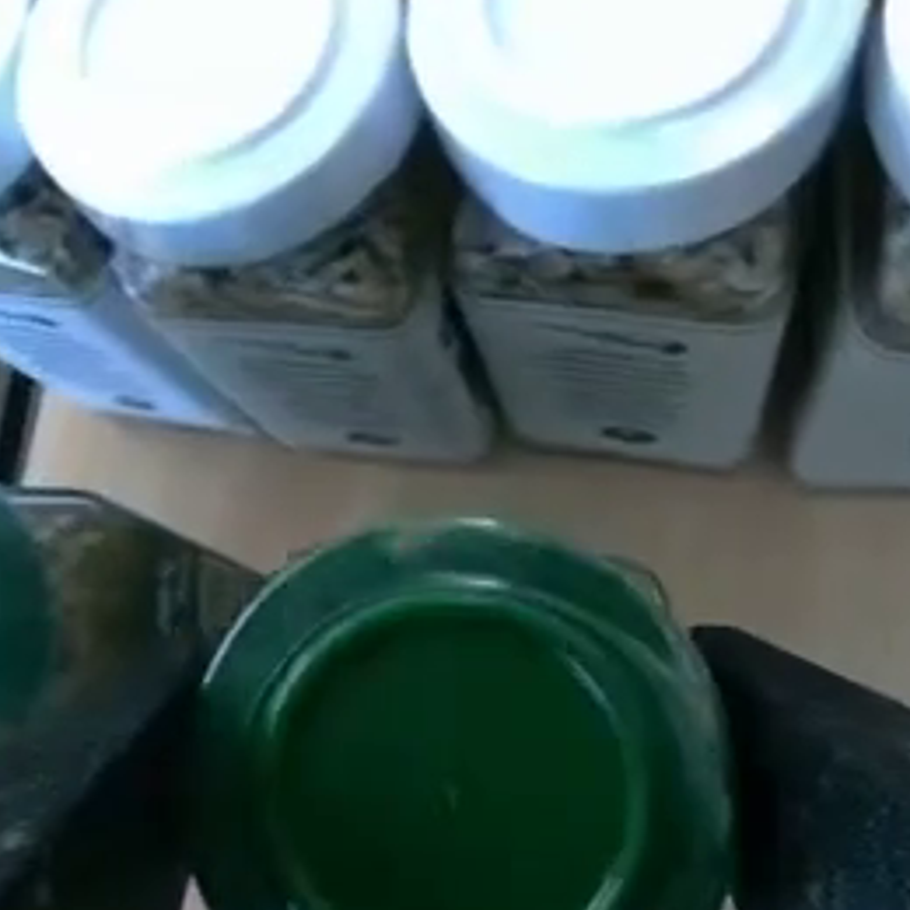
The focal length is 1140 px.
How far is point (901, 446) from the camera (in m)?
0.17
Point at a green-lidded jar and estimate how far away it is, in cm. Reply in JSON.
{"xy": [463, 764], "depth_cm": 8.4}
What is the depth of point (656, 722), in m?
0.08
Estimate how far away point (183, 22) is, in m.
0.12
